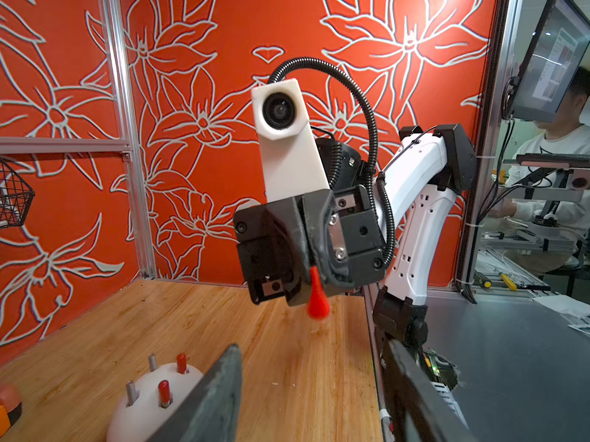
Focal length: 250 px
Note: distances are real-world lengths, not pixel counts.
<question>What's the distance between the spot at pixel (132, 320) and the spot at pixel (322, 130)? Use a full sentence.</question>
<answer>The distance of the spot at pixel (132, 320) from the spot at pixel (322, 130) is about 66.9 centimetres.</answer>
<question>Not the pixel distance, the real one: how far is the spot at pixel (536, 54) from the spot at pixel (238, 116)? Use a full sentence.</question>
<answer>Measured point to point, the spot at pixel (536, 54) and the spot at pixel (238, 116) are 70.0 centimetres apart.</answer>
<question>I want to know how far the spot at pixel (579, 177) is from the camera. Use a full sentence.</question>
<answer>The camera is separated from the spot at pixel (579, 177) by 55.5 centimetres.</answer>
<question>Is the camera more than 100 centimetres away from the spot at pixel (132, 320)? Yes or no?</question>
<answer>No.</answer>
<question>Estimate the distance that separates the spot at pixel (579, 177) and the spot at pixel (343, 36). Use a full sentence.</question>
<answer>The estimated distance from the spot at pixel (343, 36) to the spot at pixel (579, 177) is 67.2 centimetres.</answer>
